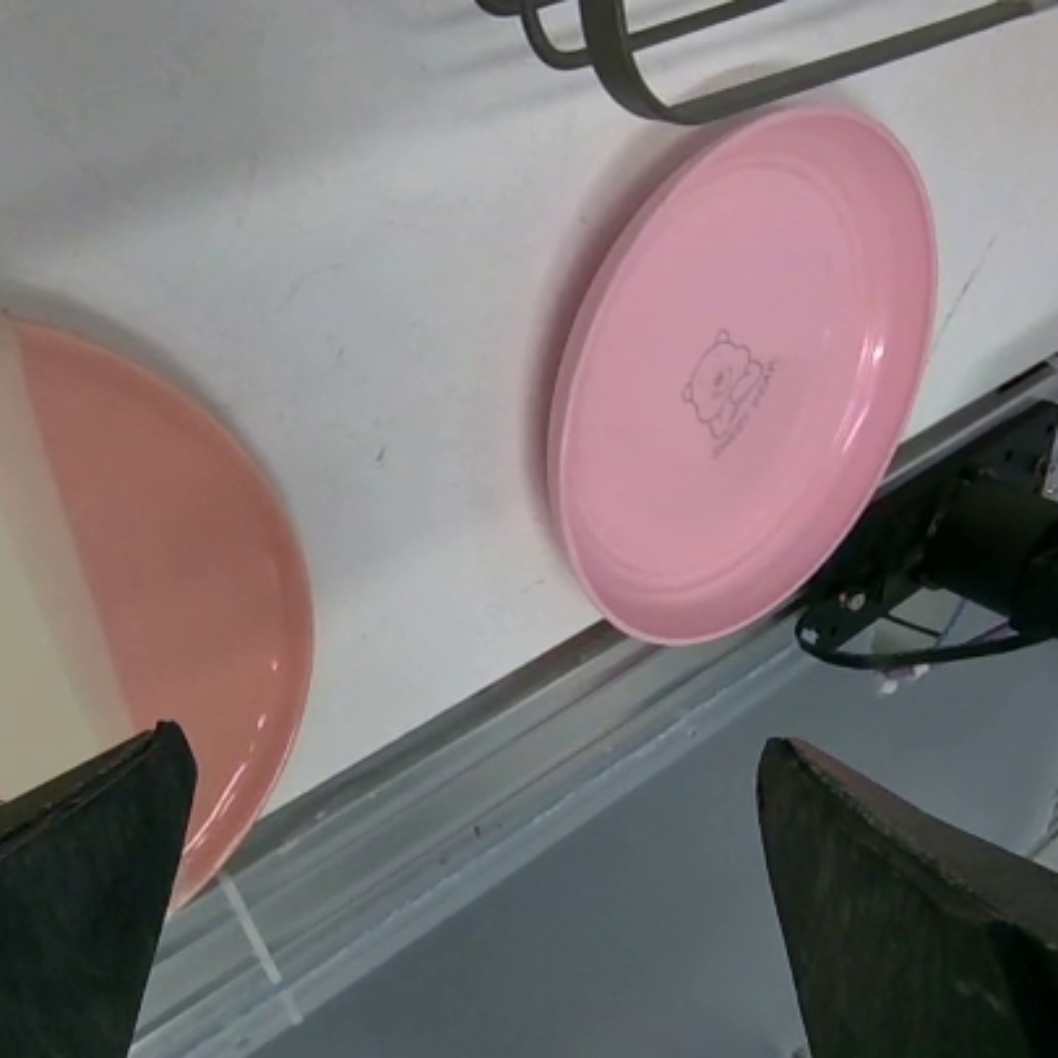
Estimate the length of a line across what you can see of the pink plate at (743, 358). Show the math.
Actual size ≈ 19.5 cm
Edge pixels: (615, 623), (867, 120)
Apparent size = √((867 - 615)² + (623 - 120)²) = 563 px
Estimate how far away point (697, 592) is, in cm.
42.9
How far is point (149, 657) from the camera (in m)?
0.290
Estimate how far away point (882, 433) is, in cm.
44.2
